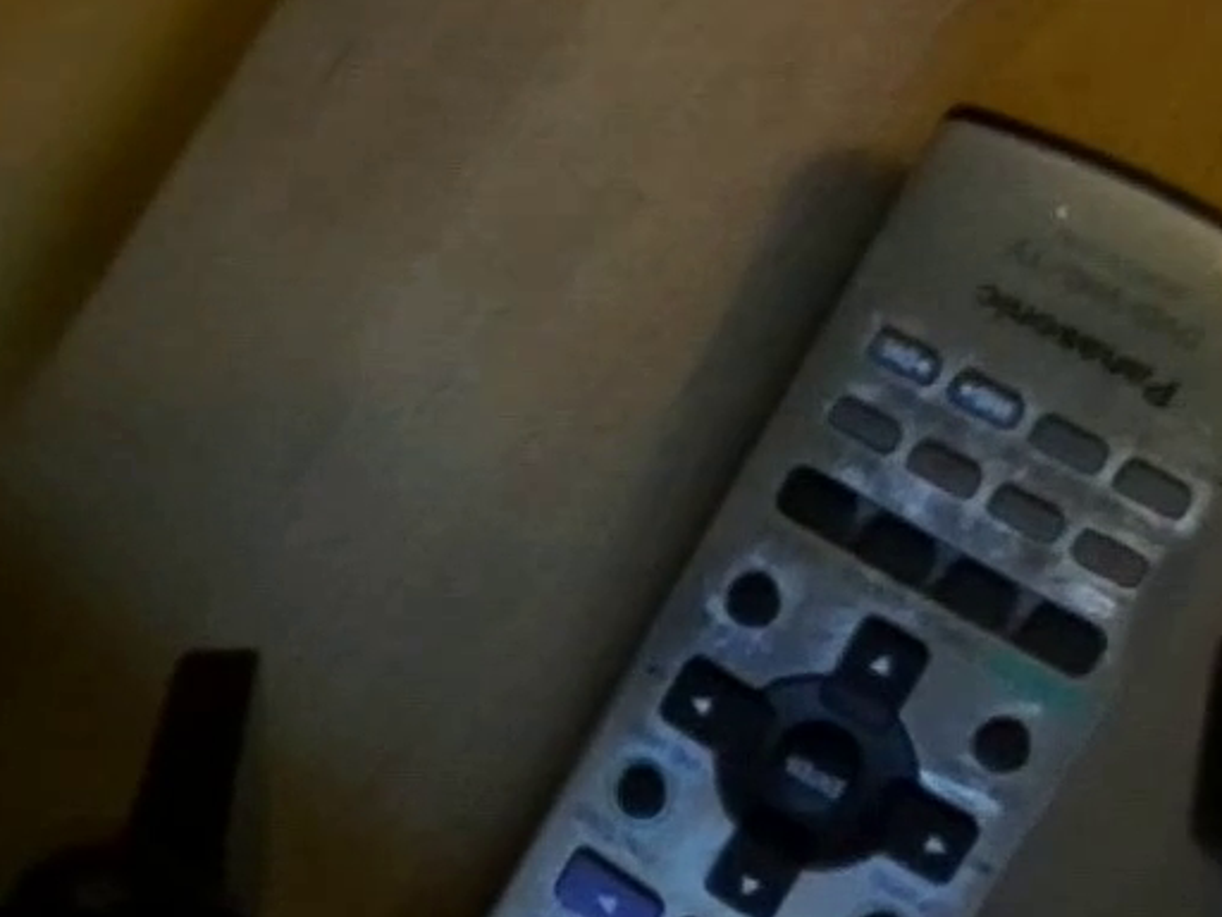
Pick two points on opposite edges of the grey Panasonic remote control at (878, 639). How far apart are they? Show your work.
Real size ≈ 4.8 cm
Edges: (704, 538), (1075, 754)
Size in pixels = √((1075 - 704)² + (754 - 538)²) = 429 px
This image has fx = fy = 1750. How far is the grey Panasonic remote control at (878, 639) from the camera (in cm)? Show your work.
Distance = focal length · real size / size in pixels = 1750 · 4.8 / 429 = 19.6 cm
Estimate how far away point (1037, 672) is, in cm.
20.0
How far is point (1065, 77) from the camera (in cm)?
22.0
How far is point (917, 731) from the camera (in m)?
0.203
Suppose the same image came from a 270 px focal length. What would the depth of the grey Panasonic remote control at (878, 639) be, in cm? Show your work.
Distance = focal length · real size / size in pixels = 270 · 4.8 / 429 = 3.0 cm
